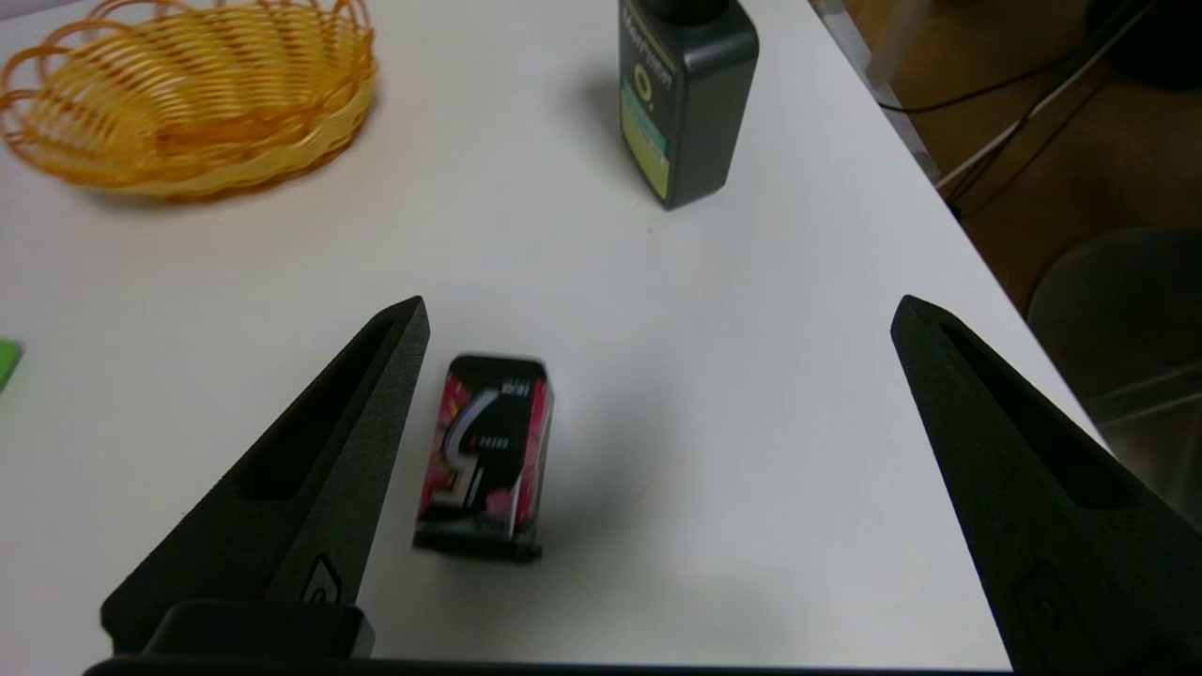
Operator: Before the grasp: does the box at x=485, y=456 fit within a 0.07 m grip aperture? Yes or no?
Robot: Yes.
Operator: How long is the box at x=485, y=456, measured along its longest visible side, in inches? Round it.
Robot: close to 3 in
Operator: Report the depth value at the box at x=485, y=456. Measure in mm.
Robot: Its depth is about 225 mm.
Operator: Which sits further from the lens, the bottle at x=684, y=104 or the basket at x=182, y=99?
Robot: I think the basket.
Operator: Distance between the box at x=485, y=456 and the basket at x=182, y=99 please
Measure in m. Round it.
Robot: They're about 0.27 m apart.
